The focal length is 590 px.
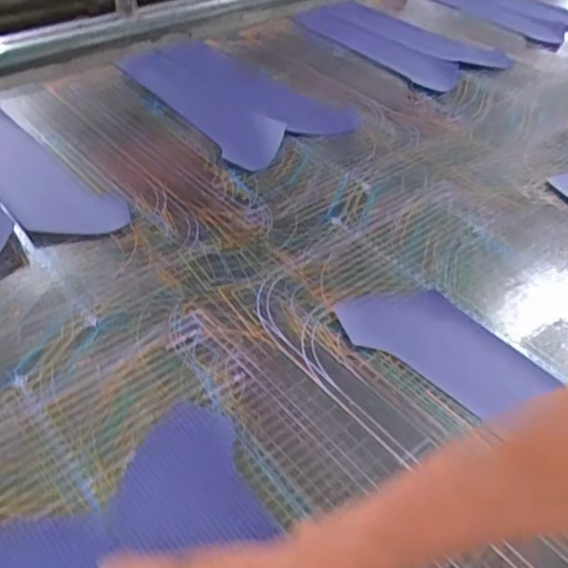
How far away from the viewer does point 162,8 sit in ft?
3.597

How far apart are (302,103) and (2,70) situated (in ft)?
1.637

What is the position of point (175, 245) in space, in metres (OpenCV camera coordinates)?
(-0.120, -0.043, 0.653)

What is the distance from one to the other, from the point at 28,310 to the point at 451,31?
904mm

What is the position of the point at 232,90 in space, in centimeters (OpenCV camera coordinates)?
(-7.9, -29.6, 90.8)

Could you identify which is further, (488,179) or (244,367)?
(488,179)

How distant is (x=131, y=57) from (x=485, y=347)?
0.784m

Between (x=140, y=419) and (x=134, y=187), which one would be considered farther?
(x=134, y=187)

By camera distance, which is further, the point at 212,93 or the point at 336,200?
the point at 212,93

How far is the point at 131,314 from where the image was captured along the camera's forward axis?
0.577 m

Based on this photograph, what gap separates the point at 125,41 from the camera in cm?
105.5

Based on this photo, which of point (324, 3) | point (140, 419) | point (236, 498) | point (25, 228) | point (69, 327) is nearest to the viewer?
point (236, 498)

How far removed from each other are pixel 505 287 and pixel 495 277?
0.056 feet

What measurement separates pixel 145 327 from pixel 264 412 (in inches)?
5.87

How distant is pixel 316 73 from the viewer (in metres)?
0.993

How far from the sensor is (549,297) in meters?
0.606

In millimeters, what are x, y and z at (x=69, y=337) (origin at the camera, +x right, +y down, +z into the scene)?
(-201, 50, 547)

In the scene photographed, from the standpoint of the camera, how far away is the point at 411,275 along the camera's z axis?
62.5 cm

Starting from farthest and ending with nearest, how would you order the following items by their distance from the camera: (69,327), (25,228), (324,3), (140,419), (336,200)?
(324,3)
(336,200)
(25,228)
(69,327)
(140,419)

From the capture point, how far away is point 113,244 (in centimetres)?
64.8

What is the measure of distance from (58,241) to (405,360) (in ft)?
1.285

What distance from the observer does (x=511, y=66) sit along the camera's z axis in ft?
3.213

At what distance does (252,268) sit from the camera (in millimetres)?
629
